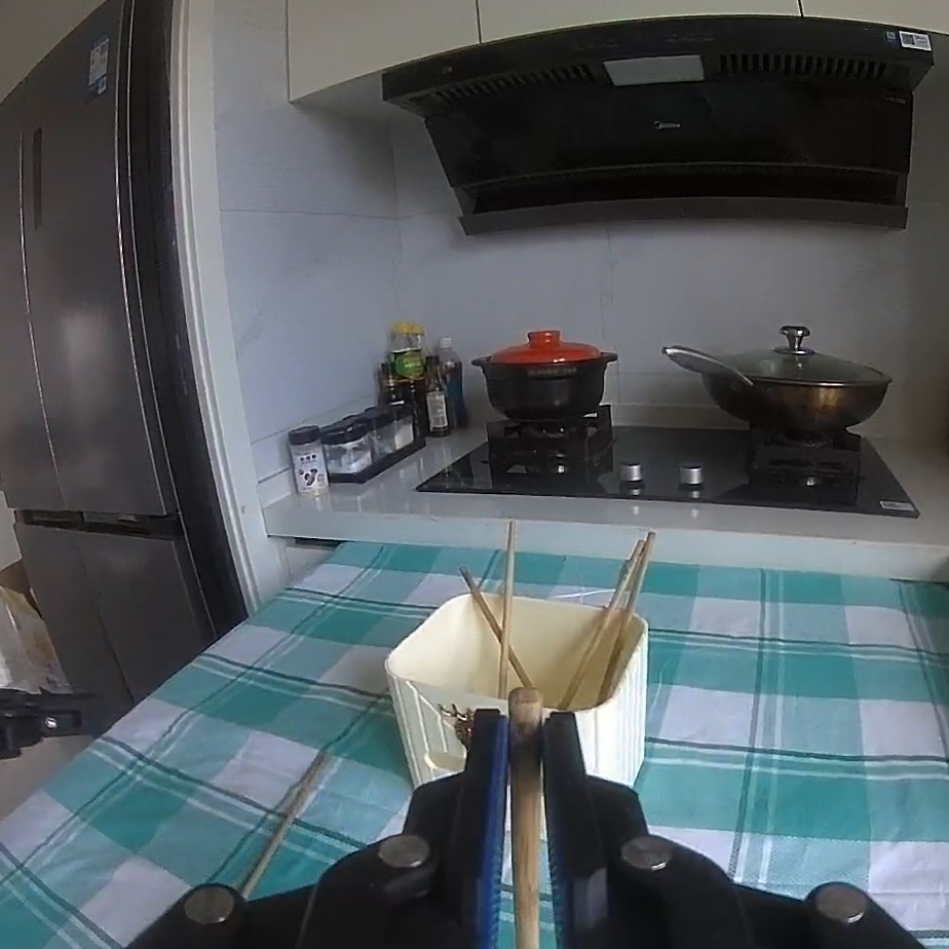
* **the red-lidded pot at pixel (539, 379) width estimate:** 204 mm
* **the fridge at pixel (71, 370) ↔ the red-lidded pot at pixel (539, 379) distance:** 924 mm
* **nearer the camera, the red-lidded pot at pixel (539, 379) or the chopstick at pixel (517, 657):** the chopstick
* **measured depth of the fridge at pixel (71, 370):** 977 mm
